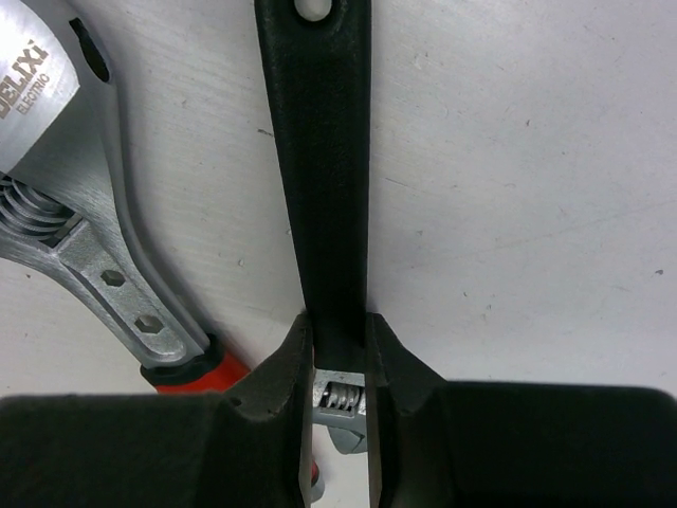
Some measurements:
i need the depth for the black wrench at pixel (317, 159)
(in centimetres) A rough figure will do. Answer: I'd say 10 centimetres.
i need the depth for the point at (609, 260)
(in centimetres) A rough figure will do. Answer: I'd say 14 centimetres.
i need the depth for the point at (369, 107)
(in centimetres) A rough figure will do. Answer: I'd say 10 centimetres.
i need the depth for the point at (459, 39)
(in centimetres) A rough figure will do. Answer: I'd say 10 centimetres.
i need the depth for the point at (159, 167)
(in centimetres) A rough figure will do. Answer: I'd say 11 centimetres.
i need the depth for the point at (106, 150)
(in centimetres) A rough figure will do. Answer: I'd say 10 centimetres.
